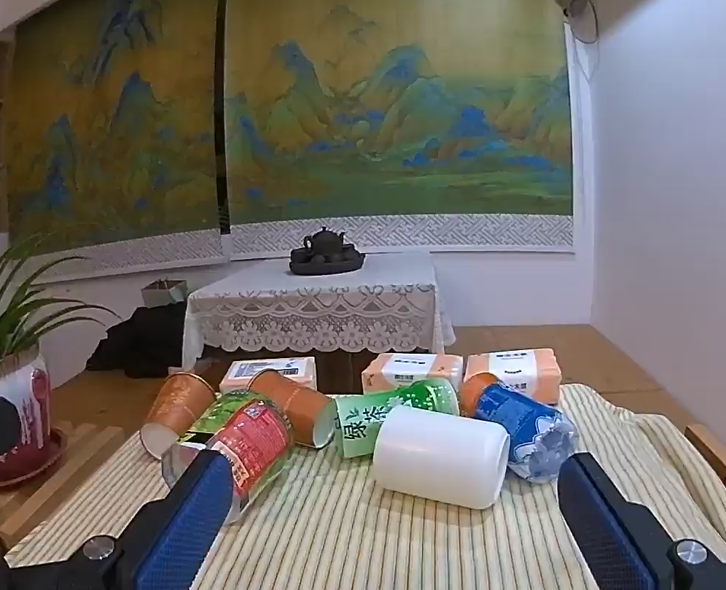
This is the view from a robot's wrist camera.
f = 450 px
1. How much distance lies between the spot at pixel x=508, y=165 and the spot at pixel x=158, y=526, point to point? (Unit: millimeters) Number only.
1874
2. What's the distance to the spot at pixel x=391, y=312 from the camera position? (Unit: millimeters) Number only.
1189
3. depth of the spot at pixel x=678, y=346
(Unit: millimeters) Number only.
1083
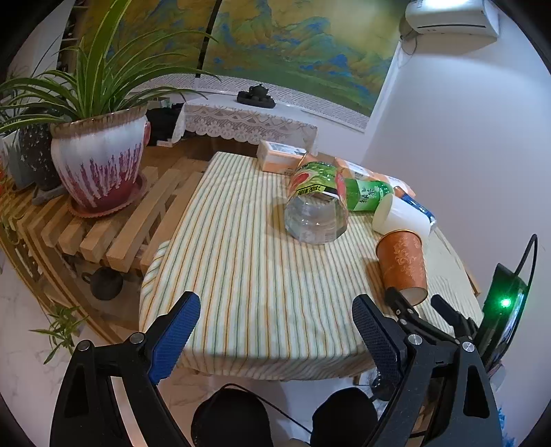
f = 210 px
4. How much distance lies between the spot at pixel x=125, y=290 and the spot at pixel x=212, y=246, point to point? (Unit: millimeters) Number only.
488
5. What's the distance to the spot at pixel x=213, y=268 from the camera position? (Unit: millimeters) Number only.
211
6. depth of the spot at pixel x=298, y=200
(Unit: millimeters) Number only.
243
